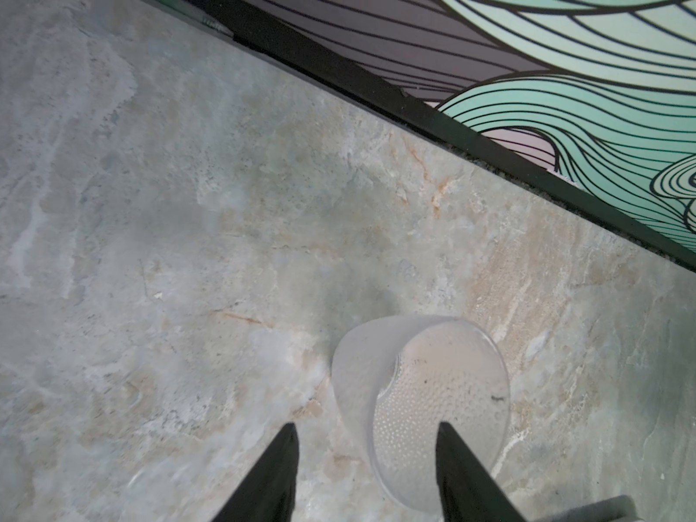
point (555, 105) camera range: 9 in
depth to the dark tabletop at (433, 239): not in frame
tabletop in view: yes
point (38, 222) depth value: 5 in
